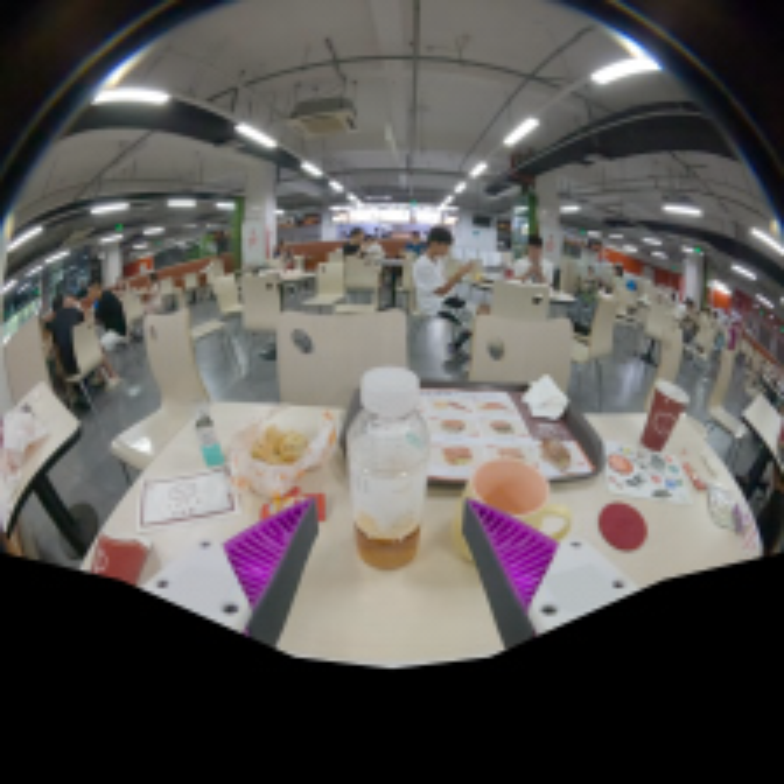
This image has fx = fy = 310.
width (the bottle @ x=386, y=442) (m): 0.056
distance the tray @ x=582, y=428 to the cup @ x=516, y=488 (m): 0.258
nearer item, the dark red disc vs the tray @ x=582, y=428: dark red disc
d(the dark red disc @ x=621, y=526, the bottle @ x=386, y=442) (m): 0.355
